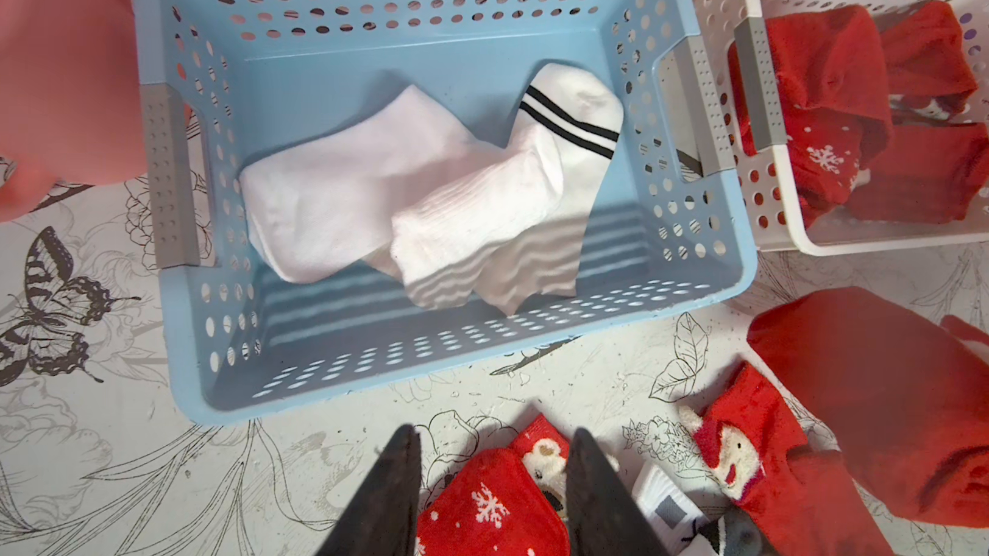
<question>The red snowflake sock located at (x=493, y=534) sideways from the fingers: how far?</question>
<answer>left: 0.1 cm</answer>
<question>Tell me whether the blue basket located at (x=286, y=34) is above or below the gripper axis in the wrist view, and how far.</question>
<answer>up: 6.8 cm</answer>
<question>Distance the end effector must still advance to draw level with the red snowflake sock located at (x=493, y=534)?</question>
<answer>7.3 cm</answer>
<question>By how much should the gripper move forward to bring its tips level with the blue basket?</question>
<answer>22.1 cm</answer>
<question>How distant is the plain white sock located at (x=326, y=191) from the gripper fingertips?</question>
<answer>20.4 cm</answer>
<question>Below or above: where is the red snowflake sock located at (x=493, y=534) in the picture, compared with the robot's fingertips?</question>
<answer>below</answer>
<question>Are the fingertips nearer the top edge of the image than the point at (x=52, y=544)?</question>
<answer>yes</answer>
